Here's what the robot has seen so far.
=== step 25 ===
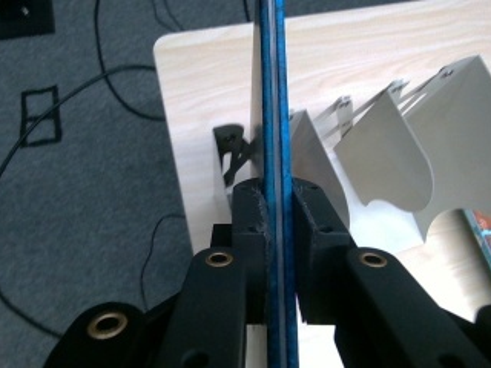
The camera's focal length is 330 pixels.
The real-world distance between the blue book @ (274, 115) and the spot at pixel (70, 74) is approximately 123.1 cm.
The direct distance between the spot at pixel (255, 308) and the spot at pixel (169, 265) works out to 93.6 cm.
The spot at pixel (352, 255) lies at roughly 7.2 cm from the camera.
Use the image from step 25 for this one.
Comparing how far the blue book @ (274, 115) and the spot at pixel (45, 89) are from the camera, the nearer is the blue book @ (274, 115).
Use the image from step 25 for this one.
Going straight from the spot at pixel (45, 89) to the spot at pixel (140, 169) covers 42.8 cm.
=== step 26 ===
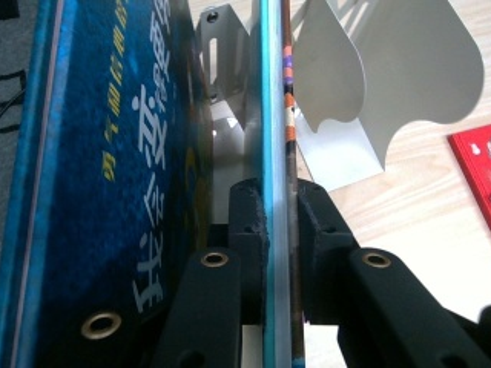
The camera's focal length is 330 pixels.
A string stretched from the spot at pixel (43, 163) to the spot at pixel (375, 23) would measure 33.6 cm.
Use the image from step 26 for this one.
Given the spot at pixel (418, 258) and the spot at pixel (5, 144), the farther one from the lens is the spot at pixel (5, 144).
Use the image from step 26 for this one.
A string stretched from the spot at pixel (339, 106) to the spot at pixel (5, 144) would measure 106.4 cm.
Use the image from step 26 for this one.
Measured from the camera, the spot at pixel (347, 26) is 33.0 cm away.
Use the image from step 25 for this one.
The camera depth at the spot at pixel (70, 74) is 111.3 cm.
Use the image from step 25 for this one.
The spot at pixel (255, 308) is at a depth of 7.8 cm.
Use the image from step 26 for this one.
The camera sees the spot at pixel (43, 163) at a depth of 6.5 cm.
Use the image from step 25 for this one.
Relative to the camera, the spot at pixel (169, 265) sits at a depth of 96.3 cm.
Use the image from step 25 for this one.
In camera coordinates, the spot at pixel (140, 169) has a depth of 103.9 cm.
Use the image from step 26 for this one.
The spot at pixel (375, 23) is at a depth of 31.7 cm.
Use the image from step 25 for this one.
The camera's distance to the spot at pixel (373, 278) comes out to 6.5 cm.
